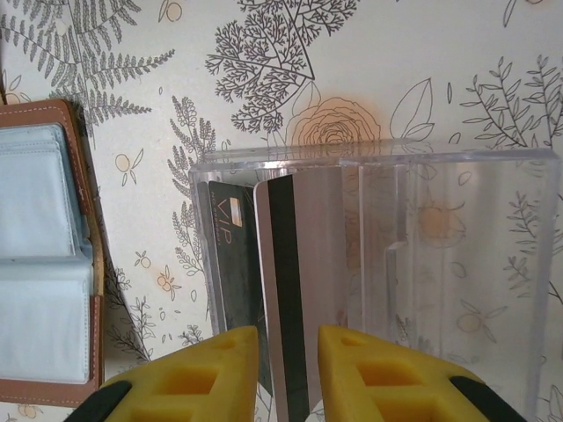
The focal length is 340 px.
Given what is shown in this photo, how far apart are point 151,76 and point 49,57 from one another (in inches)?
2.15

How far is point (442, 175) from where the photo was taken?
0.463 feet

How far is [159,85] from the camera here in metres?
0.16

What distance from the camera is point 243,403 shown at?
6.6cm

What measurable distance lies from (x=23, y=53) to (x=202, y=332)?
166 mm

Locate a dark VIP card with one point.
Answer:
(230, 255)

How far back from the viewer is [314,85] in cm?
14.3

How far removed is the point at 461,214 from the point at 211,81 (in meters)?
0.12

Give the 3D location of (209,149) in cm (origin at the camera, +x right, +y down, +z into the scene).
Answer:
(-3.4, -2.8, 15.9)

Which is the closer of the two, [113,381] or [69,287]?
[113,381]

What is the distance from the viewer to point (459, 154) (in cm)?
13.8

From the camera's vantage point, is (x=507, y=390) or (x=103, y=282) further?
(x=103, y=282)

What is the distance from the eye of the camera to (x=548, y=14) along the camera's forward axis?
122 millimetres

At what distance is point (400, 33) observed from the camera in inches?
5.23

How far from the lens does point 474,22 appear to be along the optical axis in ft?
0.42

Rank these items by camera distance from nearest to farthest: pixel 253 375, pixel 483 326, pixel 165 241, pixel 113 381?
pixel 113 381 < pixel 253 375 < pixel 483 326 < pixel 165 241

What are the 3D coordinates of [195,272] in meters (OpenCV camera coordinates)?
(-0.045, 0.032, 0.175)

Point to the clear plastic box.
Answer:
(440, 265)

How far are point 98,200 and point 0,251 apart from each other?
0.06 m
